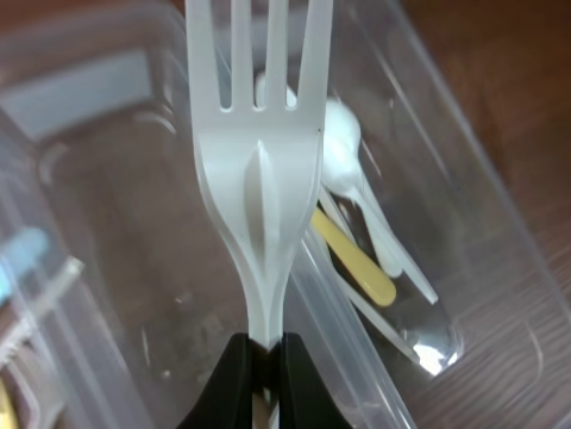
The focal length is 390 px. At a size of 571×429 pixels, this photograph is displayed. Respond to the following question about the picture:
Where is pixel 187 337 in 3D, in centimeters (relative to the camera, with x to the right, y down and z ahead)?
(-7.0, 8.8, 27.2)

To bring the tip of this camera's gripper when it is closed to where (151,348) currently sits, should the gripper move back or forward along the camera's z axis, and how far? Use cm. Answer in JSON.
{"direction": "forward", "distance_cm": 16.9}

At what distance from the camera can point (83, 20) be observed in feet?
0.653

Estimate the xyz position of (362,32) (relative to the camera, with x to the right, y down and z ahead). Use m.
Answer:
(0.071, -0.169, 0.363)

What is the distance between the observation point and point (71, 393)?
24.6 centimetres

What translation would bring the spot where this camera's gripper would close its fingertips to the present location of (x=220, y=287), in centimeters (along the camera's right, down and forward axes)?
(-4.3, 2.0, 18.9)

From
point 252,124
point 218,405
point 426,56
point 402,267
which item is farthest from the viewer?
point 426,56

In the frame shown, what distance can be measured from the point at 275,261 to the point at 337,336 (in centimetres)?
22.9

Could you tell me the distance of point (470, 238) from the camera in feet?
1.140

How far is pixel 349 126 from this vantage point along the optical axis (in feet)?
1.062

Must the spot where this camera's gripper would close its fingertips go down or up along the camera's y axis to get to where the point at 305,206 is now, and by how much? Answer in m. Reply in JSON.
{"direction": "up", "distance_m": 0.036}

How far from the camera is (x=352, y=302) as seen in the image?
30.8 cm

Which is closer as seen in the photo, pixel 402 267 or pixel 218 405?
pixel 218 405

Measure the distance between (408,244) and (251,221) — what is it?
26.7cm

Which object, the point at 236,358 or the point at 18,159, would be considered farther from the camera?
the point at 18,159

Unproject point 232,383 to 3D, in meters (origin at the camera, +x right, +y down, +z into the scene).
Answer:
(-0.009, 0.030, 0.068)

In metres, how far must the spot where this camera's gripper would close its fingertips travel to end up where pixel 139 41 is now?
0.202

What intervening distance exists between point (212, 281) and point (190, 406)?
87 mm

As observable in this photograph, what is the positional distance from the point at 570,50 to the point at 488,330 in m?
0.320

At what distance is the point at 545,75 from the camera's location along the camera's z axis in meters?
0.411

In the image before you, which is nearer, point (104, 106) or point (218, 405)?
point (218, 405)

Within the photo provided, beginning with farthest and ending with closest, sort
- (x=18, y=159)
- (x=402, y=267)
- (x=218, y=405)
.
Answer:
(x=402, y=267)
(x=18, y=159)
(x=218, y=405)

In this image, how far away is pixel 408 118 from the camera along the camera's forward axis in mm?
356

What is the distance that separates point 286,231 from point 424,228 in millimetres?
274

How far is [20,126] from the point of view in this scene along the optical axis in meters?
0.243

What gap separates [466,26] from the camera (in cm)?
39.7

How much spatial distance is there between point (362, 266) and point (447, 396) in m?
0.132
